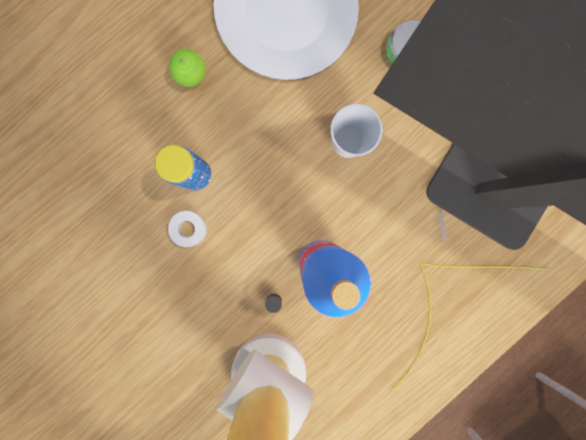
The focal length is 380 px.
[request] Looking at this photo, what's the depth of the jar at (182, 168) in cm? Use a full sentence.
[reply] Looking through the camera, the jar at (182, 168) is about 57.6cm away.
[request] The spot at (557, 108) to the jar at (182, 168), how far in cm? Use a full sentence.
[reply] The vector from the spot at (557, 108) to the jar at (182, 168) has a length of 48.5cm.
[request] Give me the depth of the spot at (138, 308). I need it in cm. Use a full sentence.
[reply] The distance between the lens and the spot at (138, 308) is 71.5cm.
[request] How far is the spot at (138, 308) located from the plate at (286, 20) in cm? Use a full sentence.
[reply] The Euclidean distance from the spot at (138, 308) to the plate at (286, 20) measures 60.8cm.
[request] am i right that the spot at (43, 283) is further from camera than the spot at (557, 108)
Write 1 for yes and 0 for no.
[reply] 1
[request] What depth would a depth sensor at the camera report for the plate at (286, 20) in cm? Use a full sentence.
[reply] From the lens, the plate at (286, 20) is about 71.3cm away.
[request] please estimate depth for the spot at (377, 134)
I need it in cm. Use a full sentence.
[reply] The spot at (377, 134) sits 63.7cm from the camera.
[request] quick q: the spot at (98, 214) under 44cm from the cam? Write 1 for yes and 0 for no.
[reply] 0
